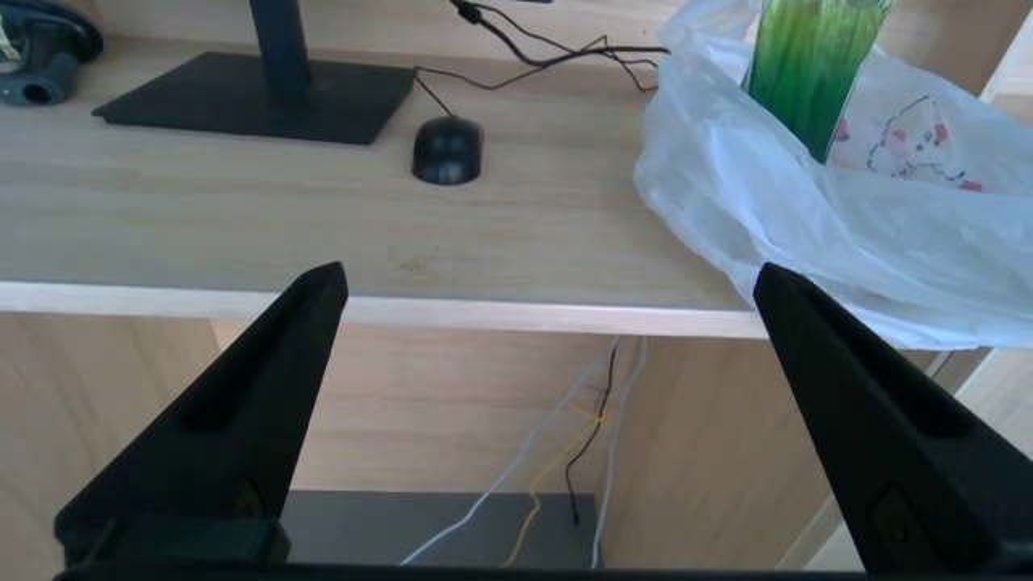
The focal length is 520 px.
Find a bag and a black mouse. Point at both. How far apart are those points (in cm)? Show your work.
Bag: at (898, 223), depth: about 22.2 cm
Black mouse: at (449, 137), depth: about 38.1 cm
Gap across the image: about 22.9 cm
Depth gap = 38.1 - 22.2 = 15.9 cm
Straight-line distance = sqrt(gap across the image^2 + depth gap^2) = sqrt(22.9^2 + 15.9^2) = 27.9 cm
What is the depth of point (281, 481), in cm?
9.3
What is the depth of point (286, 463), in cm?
9.6
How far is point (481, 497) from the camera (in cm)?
112.8
